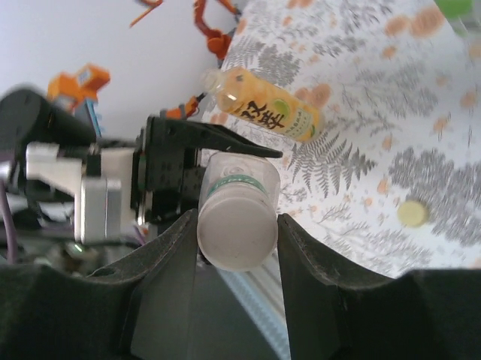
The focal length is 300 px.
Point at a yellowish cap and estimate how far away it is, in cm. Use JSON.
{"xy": [412, 213], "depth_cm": 34.1}
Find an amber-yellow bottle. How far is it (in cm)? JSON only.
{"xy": [263, 109], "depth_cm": 39.5}
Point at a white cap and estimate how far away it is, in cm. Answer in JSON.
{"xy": [237, 232], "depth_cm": 13.7}
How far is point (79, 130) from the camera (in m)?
0.25
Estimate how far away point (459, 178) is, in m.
0.32
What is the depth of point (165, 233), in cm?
10.7
